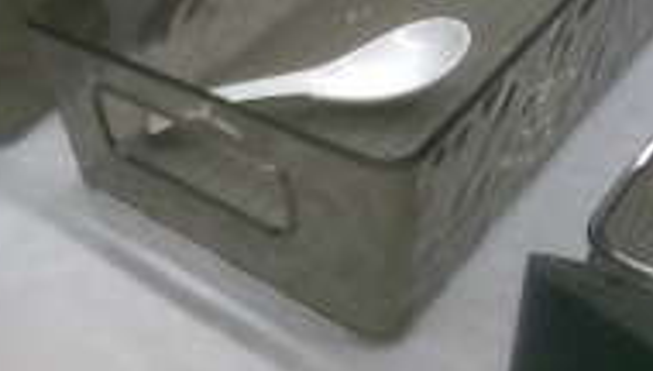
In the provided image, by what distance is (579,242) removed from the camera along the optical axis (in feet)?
0.894

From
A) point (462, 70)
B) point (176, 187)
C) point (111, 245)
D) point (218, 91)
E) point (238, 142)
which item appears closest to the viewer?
point (238, 142)

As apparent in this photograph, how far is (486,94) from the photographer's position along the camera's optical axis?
0.210 meters

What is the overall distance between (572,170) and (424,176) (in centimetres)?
12.1

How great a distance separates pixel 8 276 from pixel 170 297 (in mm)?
65

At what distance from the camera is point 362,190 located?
19.6 cm

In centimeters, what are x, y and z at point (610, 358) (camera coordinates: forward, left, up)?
(8.5, -2.9, -1.9)

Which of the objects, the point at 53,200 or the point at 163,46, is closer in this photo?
the point at 53,200

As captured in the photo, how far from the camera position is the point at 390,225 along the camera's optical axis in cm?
20.4

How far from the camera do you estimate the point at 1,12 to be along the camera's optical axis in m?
0.295

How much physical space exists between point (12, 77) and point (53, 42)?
0.079 metres

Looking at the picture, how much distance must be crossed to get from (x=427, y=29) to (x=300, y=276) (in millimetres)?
137

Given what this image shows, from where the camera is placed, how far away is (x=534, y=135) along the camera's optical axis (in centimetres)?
26.8

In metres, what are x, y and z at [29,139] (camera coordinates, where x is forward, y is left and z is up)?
(0.323, 0.134, 0.022)

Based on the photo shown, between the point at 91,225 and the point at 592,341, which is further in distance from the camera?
the point at 91,225

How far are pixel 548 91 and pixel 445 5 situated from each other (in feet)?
0.452

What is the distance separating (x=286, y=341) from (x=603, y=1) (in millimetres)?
151

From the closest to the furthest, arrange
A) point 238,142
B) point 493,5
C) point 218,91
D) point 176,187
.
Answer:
point 238,142
point 176,187
point 218,91
point 493,5

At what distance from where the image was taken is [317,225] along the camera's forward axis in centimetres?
21.6

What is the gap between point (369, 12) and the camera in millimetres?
384

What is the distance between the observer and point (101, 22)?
0.923 feet

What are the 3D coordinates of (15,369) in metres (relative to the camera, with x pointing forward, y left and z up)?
(0.233, 0.103, -0.061)

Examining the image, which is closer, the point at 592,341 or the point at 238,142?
the point at 592,341
